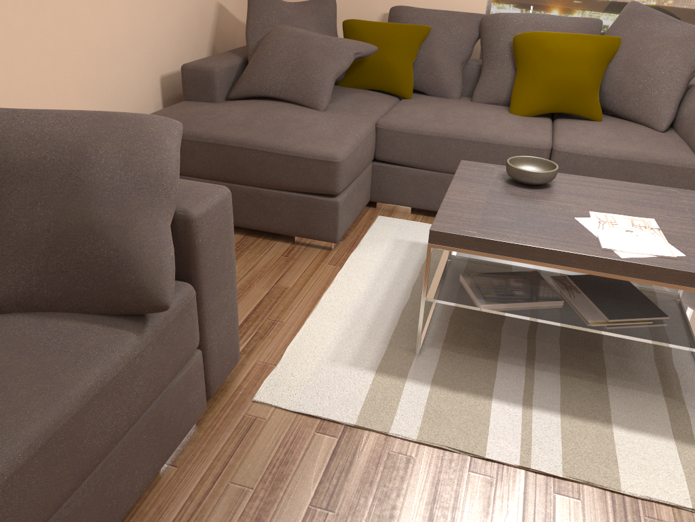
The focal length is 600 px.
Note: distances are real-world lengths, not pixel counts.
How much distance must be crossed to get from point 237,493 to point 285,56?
2.66 metres

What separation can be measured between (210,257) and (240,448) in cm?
63

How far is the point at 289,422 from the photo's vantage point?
6.76ft

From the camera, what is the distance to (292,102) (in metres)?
3.62

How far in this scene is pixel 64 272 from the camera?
5.11 ft

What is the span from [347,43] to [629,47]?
1695 mm

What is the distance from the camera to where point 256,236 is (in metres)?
3.33

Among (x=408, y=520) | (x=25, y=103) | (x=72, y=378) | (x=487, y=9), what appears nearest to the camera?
(x=72, y=378)

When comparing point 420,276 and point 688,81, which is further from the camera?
point 688,81

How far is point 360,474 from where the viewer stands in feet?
6.13

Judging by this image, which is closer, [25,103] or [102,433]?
[102,433]

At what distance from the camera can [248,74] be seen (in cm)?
370

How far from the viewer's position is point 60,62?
3.05m

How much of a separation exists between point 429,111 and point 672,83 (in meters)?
1.36

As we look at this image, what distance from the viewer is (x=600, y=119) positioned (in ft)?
11.9

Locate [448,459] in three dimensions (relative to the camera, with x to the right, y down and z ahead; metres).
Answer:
(0.33, 0.64, 1.94)

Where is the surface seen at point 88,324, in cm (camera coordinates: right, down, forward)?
(-67, 16, 155)

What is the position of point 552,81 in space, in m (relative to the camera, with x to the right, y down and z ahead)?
(1.23, -1.07, 3.59)

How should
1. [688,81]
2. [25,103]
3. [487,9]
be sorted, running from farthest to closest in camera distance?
[487,9] → [688,81] → [25,103]

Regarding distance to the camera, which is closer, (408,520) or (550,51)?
(408,520)

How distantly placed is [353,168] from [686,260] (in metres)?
1.67

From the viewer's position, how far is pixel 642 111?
350 cm

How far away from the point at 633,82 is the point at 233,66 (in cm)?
243
